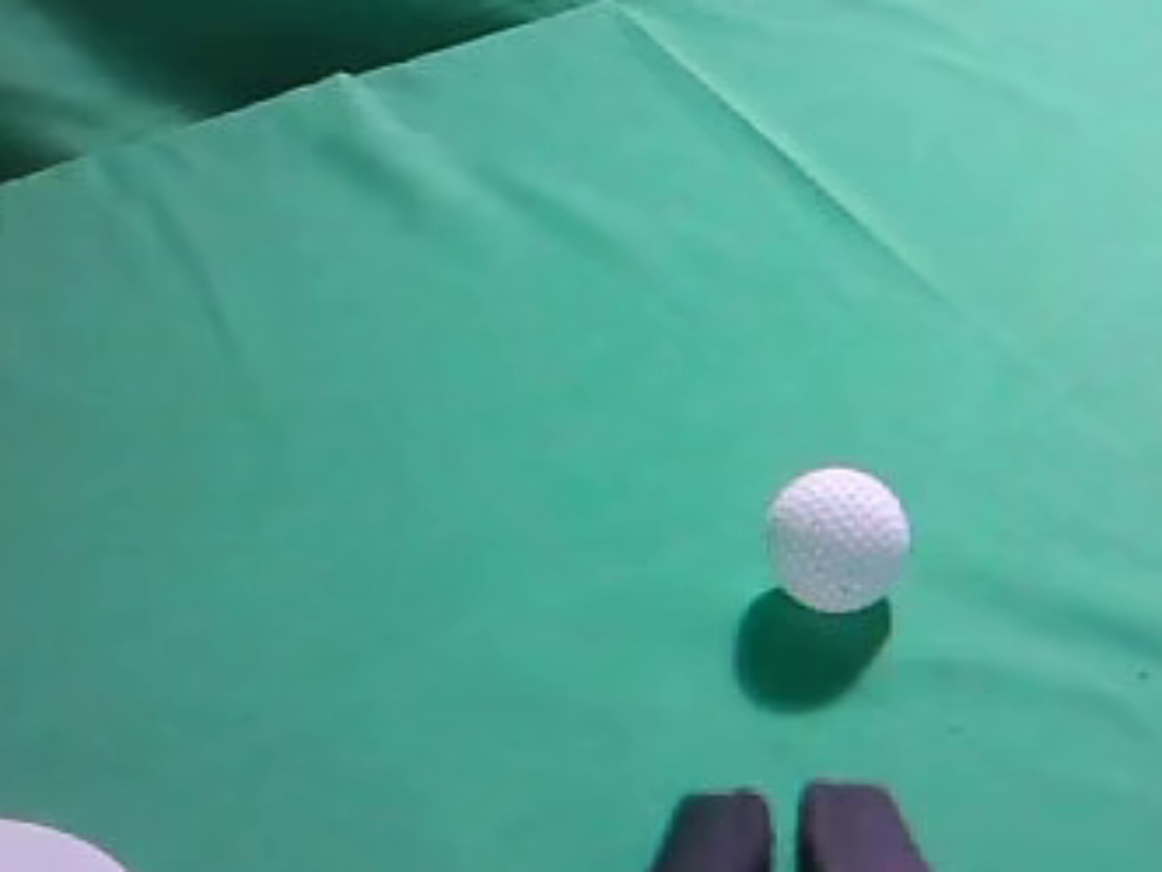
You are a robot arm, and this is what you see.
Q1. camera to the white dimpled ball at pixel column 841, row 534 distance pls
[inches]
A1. 17.6 inches

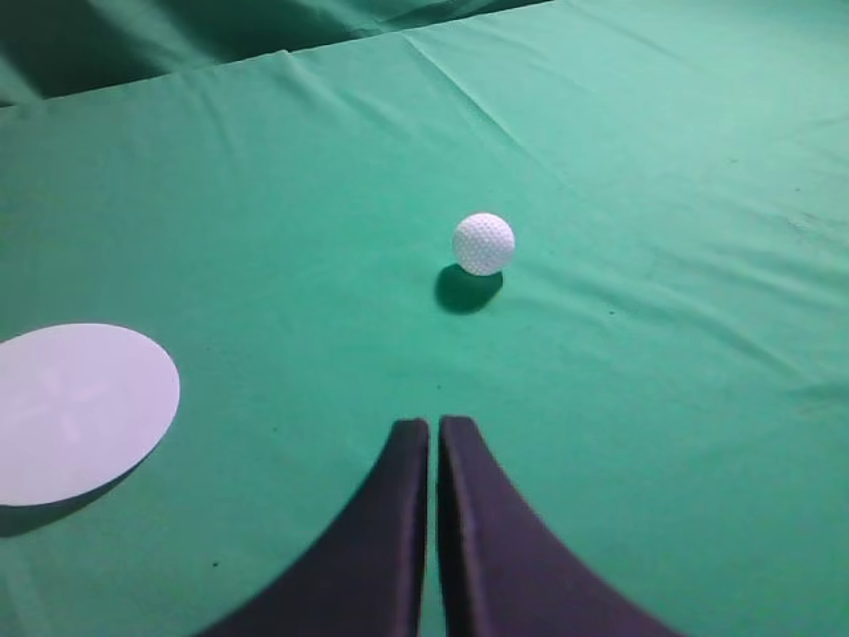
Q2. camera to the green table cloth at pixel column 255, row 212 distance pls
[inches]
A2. 18.8 inches

